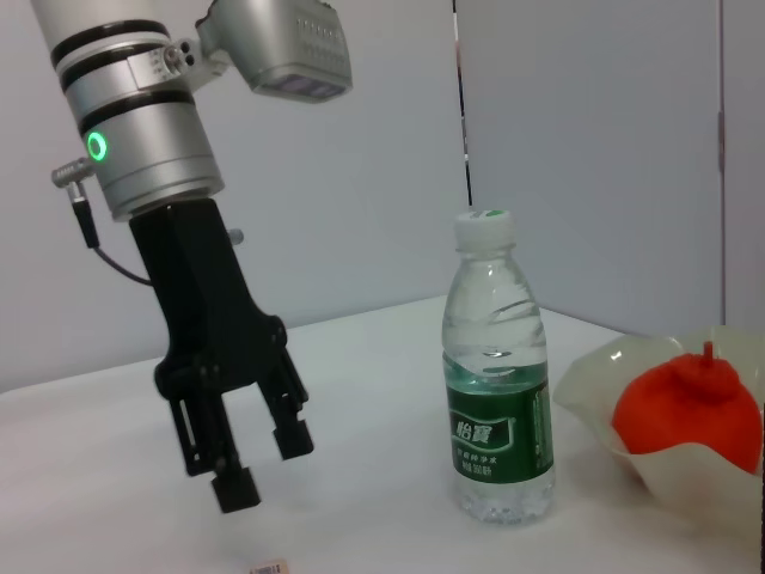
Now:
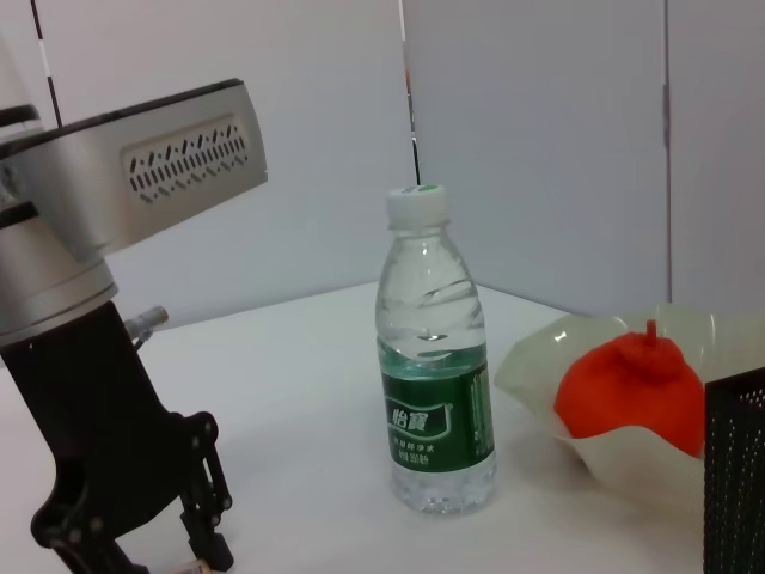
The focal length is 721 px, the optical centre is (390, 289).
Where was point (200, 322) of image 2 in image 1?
hidden
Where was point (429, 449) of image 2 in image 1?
[492, 460]
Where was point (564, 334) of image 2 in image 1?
[620, 353]
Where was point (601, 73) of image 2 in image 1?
[656, 99]
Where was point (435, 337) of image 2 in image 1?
[499, 354]
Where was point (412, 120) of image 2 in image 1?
[465, 141]
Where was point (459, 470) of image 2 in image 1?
[520, 482]
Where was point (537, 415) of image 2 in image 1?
[596, 431]
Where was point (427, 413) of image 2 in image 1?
[491, 426]
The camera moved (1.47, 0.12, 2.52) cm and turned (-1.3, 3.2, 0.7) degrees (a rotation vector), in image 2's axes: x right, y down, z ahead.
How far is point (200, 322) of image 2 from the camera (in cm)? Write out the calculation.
Match in image 1: hidden, so can't triangulate
Depth by eye ≈ 85.8 cm
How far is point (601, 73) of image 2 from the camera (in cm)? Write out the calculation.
Match in image 1: (656, 99)
Lens distortion: small
Corrected for the turn = (656, 99) rotated by (1.3, -3.2, -0.7) degrees = (610, 82)
Disparity in x = 610 − 601 = 9 px, too small to triangulate
Depth by eye ≈ 62.1 cm
